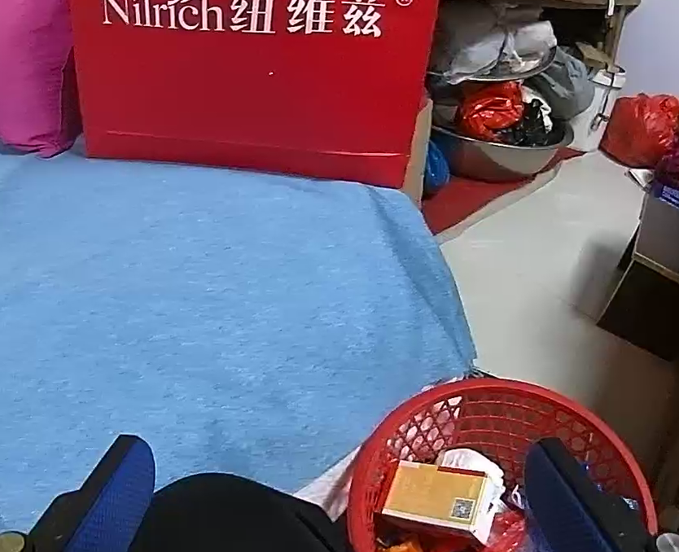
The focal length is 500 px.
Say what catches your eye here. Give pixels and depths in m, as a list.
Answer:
- basket [452,407]: 0.402 m
- pink pillow [12,32]: 0.441 m
- blue bedsheet [53,317]: 0.315 m
- red Nilrich paper bag [256,8]: 0.364 m

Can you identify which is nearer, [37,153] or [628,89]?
[37,153]

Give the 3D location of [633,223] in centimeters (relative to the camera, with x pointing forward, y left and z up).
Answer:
(140.5, -94.0, 18.1)

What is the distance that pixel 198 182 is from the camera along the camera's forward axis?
468 mm

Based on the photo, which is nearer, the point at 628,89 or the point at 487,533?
the point at 487,533

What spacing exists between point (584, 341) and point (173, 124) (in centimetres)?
89.4

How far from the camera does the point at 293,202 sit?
1.485ft

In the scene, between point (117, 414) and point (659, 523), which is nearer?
point (117, 414)

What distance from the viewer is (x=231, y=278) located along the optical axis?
371mm

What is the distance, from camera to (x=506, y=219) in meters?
1.316

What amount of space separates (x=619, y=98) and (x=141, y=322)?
207.5cm

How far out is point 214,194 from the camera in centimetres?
45.3

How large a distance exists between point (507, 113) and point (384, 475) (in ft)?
3.810

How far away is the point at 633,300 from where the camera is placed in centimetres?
91.3

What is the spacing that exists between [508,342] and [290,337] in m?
0.716

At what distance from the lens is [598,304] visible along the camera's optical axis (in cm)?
106.4

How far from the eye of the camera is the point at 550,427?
399 millimetres

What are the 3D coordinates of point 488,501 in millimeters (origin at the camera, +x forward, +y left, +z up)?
(331, -111, -165)
